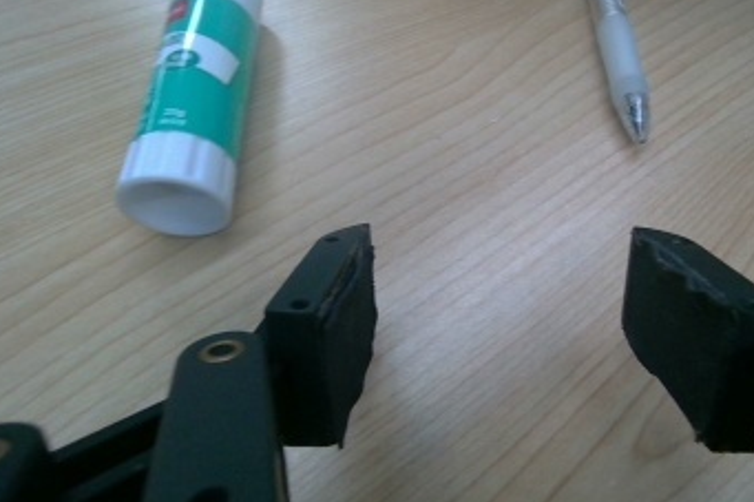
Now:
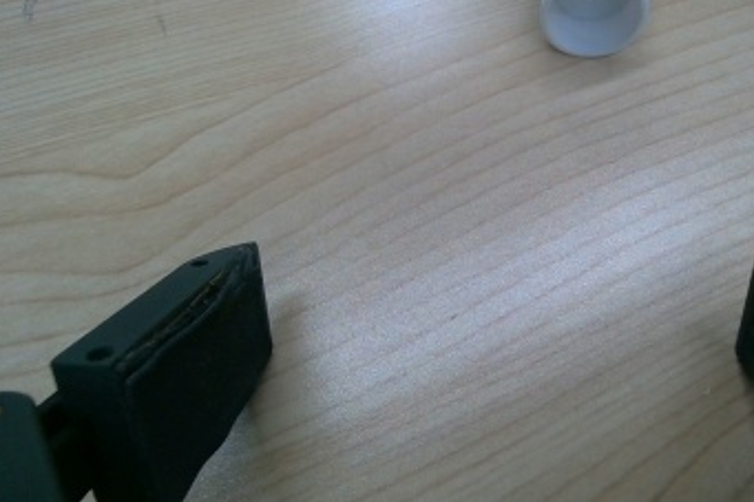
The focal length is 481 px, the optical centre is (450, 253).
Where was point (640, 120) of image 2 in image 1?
[249, 296]
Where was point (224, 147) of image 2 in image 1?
out of view
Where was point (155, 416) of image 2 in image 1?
on the gripper
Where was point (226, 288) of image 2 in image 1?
on the gripper
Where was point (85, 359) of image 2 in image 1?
on the gripper
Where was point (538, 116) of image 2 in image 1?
[144, 314]
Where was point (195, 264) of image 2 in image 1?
on the gripper
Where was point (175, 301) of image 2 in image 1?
on the gripper
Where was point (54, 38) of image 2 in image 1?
out of view
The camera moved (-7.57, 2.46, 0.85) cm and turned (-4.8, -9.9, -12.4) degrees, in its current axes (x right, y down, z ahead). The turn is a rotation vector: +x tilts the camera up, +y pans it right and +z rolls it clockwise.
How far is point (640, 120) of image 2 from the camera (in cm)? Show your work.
In image 1: (249, 296)
Lens distortion: small
Without the rotation = (249, 296) rotated by (4.8, 9.9, 12.4) degrees = (340, 222)
Shift in x = 340 - 640 = -300 px
Pixels from centre = 340 - 450 = -110 px
Depth = (focal length * move right - pixels from centre * move ahead) / shift = (481 * (-7.57) - (-110) * 0.85) / (-300) = (-3641.17 - (-93.5)) / (-300) = -3547.67 / (-300) = 11.8 cm
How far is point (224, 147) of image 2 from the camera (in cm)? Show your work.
In image 1: out of view, so can't triangulate
Estimated depth: about 11.6 cm
